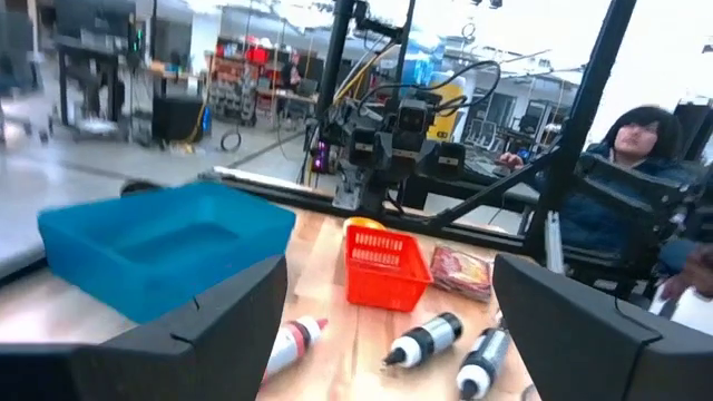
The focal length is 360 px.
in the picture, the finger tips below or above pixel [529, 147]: below
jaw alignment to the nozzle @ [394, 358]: right 2.4 cm, down 21.2 cm
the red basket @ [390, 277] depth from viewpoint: 44.3 cm
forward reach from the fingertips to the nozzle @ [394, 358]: 18.9 cm
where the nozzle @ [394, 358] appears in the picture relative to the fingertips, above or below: below
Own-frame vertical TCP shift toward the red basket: down
